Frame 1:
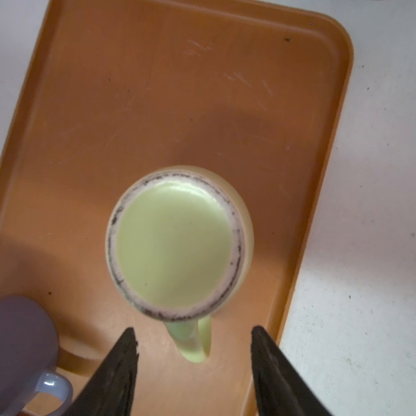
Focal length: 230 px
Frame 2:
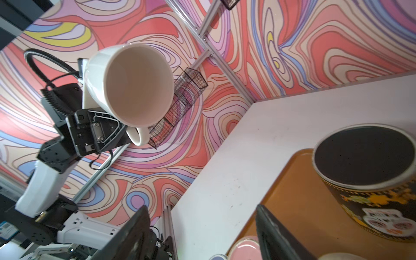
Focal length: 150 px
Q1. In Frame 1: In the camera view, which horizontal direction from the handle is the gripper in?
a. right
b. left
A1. a. right

